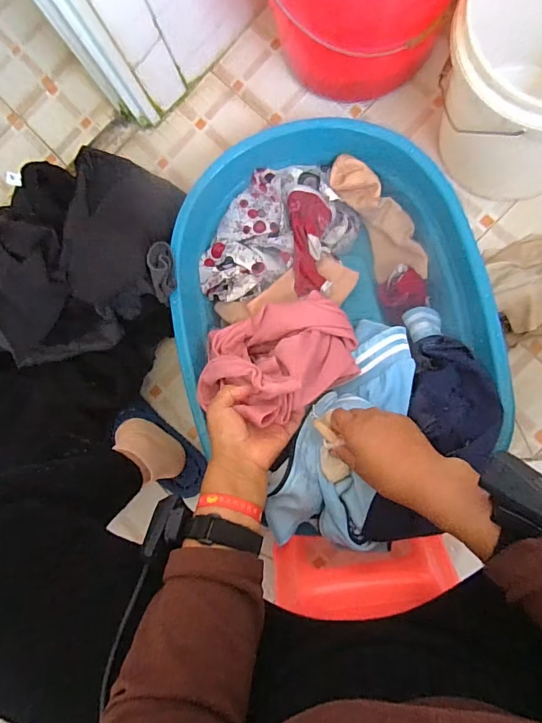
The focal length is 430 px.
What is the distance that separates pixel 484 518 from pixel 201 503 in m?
0.250

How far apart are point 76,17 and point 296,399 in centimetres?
59.2

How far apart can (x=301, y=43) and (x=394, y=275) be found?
15.68 inches

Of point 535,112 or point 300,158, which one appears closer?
point 535,112

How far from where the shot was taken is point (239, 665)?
0.333 meters

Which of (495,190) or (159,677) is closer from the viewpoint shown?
(159,677)

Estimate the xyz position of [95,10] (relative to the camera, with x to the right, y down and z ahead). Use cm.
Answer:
(-23.6, -47.2, 58.0)

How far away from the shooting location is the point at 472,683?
0.351m

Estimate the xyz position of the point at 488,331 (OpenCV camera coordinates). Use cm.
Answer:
(28.0, -3.8, 54.9)

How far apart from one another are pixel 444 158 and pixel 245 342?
461mm

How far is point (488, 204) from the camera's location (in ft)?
2.271

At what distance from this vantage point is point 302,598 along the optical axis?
0.496 meters

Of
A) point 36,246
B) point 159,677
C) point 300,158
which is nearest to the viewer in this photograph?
point 159,677

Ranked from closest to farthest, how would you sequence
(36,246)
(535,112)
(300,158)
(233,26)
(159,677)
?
(159,677) → (535,112) → (36,246) → (300,158) → (233,26)

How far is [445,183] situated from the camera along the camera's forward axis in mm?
569

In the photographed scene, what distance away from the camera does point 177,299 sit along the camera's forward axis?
2.017 feet

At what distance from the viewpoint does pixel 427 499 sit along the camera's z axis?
381 millimetres

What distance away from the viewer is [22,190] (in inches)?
24.03

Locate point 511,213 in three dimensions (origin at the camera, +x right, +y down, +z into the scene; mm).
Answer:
(386, -237, 686)

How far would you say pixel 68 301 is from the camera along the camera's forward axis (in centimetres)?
57.7

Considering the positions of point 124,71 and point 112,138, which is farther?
point 112,138

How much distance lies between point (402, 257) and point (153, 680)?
1.944ft

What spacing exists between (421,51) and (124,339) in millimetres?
641
